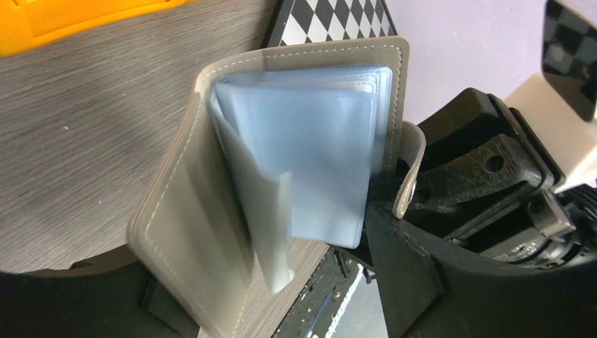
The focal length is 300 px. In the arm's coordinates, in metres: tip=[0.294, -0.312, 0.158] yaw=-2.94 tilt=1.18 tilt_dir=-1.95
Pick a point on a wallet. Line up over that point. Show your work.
Wallet: at (193, 242)
Where the gripper would land: (145, 193)
Error right in the picture: about -0.057 m (measured in the arm's xy plane; from this camera angle, the point appears right of the landing spot)
Error up in the picture: about -0.007 m
Picture right, in the arm's axes = (cos(yaw), sin(yaw)) = (cos(-2.94), sin(-2.94)) = (-0.980, -0.200)
Picture up, in the arm's axes = (-sin(yaw), cos(yaw)) = (0.200, -0.980)
Move = error right * picture right + error up * picture up = -0.057 * (-0.980, -0.200) + (-0.007) * (0.200, -0.980) = (0.054, 0.018) m
New position = tip + move = (0.294, -0.312) + (0.054, 0.018) = (0.348, -0.294) m
Distance to move = sqrt(0.054^2 + 0.018^2) = 0.057 m
Lined up already (within 0.02 m)? 0.057 >= 0.02, so no
